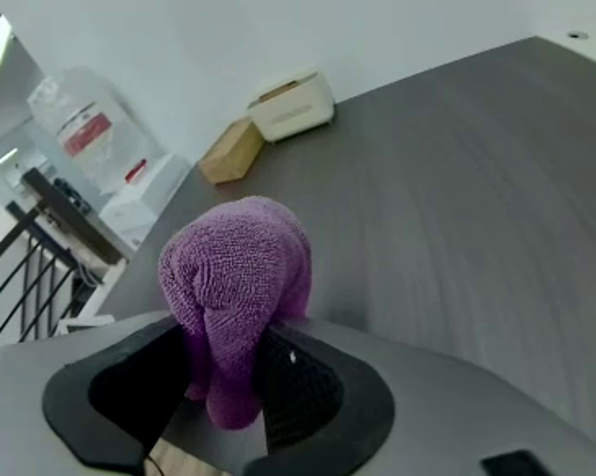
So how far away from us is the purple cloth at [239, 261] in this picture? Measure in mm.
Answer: ~84 mm
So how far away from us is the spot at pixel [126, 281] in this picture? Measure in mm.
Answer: ~508 mm
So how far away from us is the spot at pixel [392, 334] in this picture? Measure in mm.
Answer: ~261 mm
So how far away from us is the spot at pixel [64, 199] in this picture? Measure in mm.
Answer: ~1414 mm
